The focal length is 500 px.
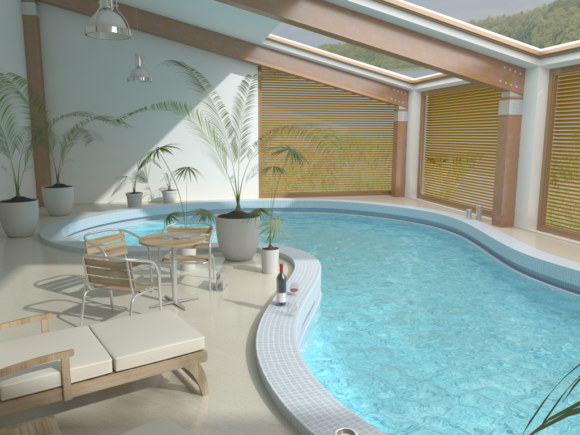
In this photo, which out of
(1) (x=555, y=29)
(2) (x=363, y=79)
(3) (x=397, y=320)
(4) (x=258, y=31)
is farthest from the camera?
(1) (x=555, y=29)

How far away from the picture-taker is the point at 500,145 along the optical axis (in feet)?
32.4

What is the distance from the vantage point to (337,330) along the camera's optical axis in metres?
5.39

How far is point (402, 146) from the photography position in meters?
14.6

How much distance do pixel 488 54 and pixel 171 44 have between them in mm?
7893

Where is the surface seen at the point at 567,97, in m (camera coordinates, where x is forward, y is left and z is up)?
(9.16, -5.06, 2.20)

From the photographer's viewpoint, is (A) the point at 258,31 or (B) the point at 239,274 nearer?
(B) the point at 239,274

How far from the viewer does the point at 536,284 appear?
7.08 meters

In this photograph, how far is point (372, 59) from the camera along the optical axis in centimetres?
1979

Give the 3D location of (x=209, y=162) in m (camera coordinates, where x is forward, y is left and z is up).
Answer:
(13.76, 2.21, 1.50)

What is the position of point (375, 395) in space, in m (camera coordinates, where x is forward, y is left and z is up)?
(4.05, -0.69, -1.43)

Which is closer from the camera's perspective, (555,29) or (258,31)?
(258,31)

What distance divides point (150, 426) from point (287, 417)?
1.08 meters

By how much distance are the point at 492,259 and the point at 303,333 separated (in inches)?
180

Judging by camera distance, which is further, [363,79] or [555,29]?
[555,29]

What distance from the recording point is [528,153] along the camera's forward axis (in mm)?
9534

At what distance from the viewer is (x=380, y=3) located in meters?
8.34

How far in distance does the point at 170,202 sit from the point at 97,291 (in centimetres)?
741

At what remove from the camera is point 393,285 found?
699cm

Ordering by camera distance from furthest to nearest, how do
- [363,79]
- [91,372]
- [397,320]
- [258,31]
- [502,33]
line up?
1. [502,33]
2. [363,79]
3. [258,31]
4. [397,320]
5. [91,372]

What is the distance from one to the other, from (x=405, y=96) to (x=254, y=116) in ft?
14.3

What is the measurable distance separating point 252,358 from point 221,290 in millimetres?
1863

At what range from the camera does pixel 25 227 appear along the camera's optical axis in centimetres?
886
